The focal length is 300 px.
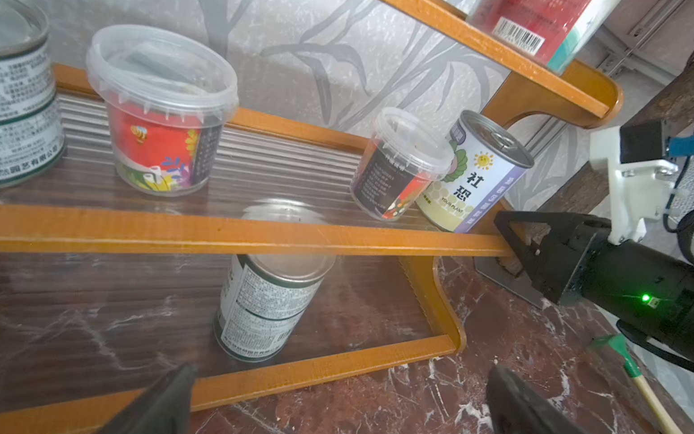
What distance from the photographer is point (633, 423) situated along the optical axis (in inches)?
18.93

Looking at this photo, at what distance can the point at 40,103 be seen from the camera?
5.70 inches

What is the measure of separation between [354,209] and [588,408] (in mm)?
483

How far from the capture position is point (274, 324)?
0.801ft

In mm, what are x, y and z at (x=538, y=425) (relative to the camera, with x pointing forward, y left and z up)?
(72, -44, -45)

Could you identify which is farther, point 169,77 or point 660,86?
point 660,86

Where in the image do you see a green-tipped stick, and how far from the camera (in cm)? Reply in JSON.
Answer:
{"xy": [639, 382], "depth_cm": 51.1}

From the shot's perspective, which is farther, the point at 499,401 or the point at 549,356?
the point at 549,356

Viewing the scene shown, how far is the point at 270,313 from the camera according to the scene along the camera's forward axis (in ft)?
0.761

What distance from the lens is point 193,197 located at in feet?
0.600

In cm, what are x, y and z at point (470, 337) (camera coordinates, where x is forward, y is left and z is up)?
(43.9, -17.5, -16.0)

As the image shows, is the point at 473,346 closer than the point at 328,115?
Yes

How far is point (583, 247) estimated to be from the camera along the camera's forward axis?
0.815ft

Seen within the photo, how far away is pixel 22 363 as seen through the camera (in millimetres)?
213

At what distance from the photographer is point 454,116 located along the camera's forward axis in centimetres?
69.4

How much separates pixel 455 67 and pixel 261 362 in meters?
0.594

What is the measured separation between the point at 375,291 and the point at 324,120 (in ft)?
1.067

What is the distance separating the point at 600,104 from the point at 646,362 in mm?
684
